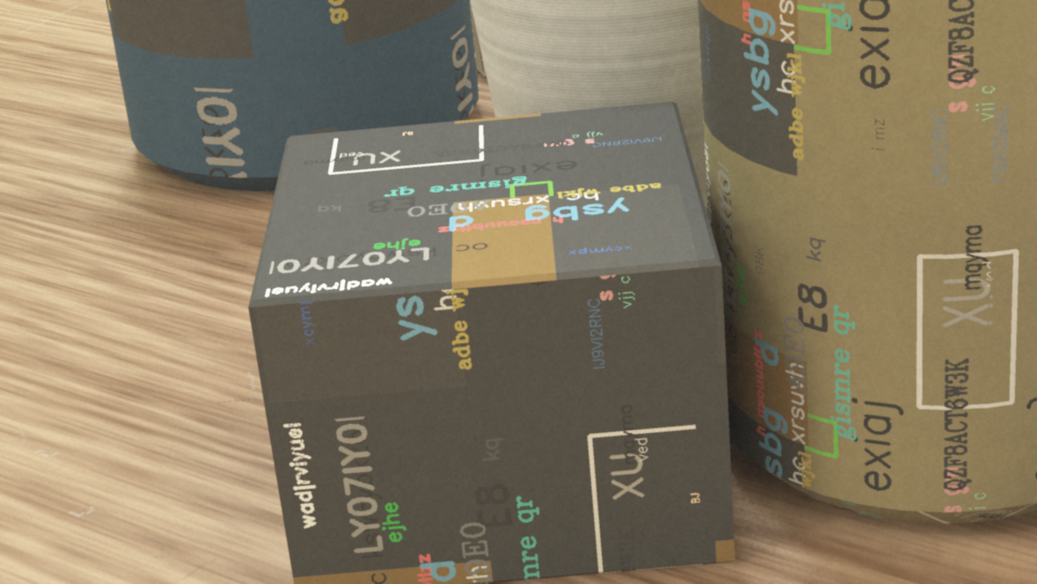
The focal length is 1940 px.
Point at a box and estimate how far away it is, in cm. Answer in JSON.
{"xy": [495, 350], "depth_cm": 28.3}
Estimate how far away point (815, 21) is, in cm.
27.1
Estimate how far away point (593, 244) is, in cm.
28.6
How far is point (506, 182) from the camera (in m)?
0.310
